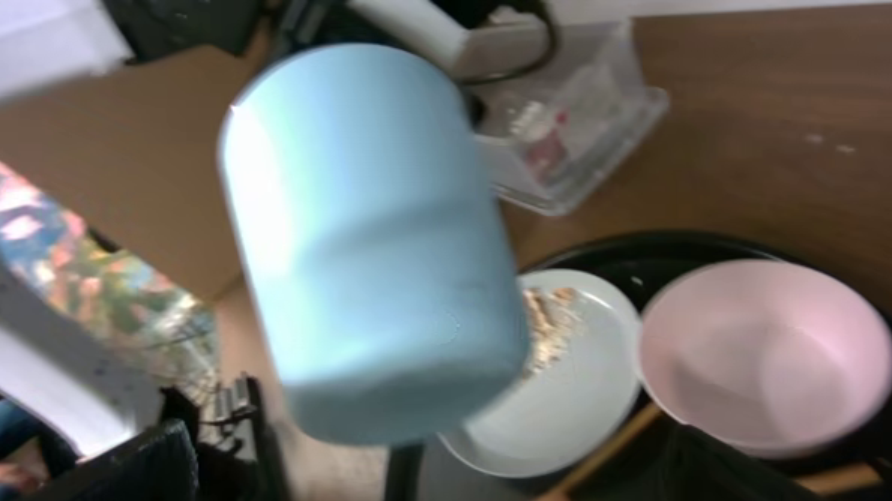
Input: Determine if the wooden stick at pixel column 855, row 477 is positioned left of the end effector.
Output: no
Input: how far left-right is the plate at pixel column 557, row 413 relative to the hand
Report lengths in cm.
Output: 10.3 cm to the right
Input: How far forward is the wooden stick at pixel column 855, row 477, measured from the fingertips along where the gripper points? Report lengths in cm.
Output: approx. 11.3 cm
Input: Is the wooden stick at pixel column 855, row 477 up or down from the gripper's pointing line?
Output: down
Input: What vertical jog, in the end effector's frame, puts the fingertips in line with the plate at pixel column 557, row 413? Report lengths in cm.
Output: 18.6 cm down
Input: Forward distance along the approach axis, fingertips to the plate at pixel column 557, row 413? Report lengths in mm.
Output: approx. 224 mm
